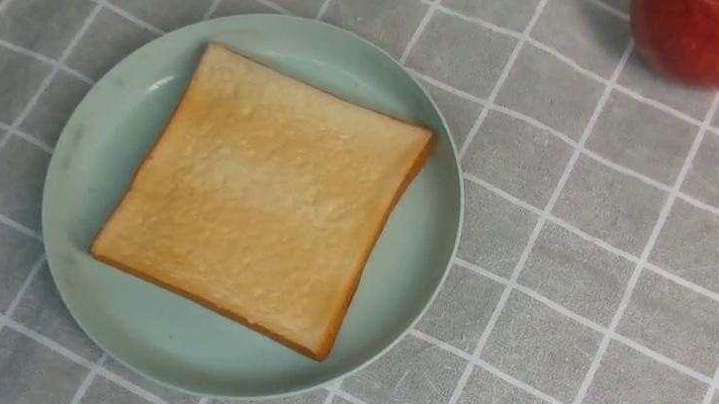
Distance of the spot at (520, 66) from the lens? 44.4 cm
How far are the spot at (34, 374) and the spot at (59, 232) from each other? 6.4 cm
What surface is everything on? A grey cloth with a white grid pattern.
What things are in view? A slice of bread, a pale green plate, and part of a red object.
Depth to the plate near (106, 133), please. 42.7 cm
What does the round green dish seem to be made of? It seems to be made of plastic.
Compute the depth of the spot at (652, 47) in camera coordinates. 41.7 cm
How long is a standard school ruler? About 30 centimetres.
